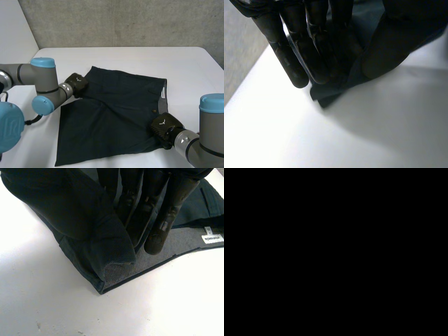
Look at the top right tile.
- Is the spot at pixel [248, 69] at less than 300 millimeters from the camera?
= nope
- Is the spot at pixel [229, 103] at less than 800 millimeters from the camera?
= yep
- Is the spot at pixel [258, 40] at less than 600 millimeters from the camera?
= yep
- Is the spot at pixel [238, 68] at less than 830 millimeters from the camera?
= yep
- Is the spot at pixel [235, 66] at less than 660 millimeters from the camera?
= yep
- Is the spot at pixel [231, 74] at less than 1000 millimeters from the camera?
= yep
